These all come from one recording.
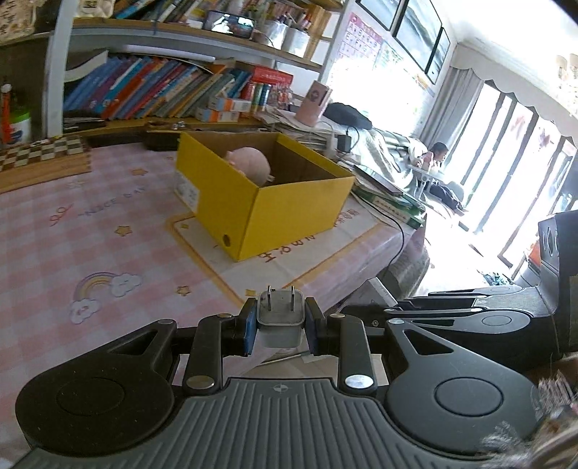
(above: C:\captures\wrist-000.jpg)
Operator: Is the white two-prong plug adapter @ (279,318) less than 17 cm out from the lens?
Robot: yes
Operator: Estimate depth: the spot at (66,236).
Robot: 29.0 cm
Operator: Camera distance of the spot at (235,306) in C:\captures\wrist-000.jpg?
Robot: 30.2 cm
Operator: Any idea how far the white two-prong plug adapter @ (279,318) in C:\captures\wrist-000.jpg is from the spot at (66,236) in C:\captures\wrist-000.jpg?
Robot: 34.0 cm
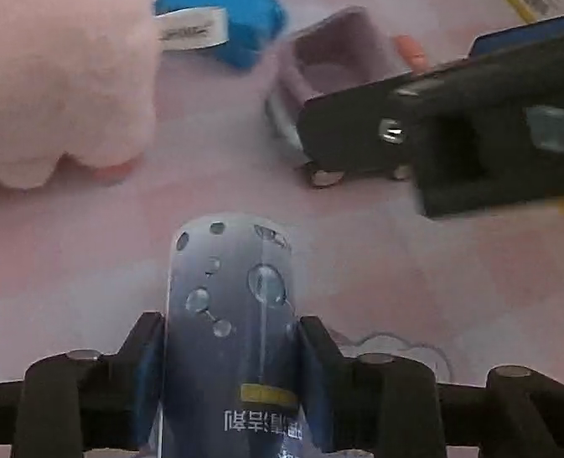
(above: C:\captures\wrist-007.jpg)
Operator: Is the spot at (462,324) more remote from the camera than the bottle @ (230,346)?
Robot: yes
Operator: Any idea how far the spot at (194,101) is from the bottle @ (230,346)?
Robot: 11.4 cm
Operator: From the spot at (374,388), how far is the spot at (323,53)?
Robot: 11.9 cm
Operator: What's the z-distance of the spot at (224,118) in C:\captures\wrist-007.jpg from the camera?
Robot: 21.3 cm
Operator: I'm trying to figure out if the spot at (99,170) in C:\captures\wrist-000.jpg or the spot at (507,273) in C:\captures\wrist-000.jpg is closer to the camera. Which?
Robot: the spot at (99,170) in C:\captures\wrist-000.jpg
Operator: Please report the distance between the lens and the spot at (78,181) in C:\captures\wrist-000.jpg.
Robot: 39.4 cm
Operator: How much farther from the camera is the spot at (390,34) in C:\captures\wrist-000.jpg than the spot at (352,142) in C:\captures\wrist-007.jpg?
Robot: 127.8 cm
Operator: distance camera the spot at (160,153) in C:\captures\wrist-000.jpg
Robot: 57.5 cm
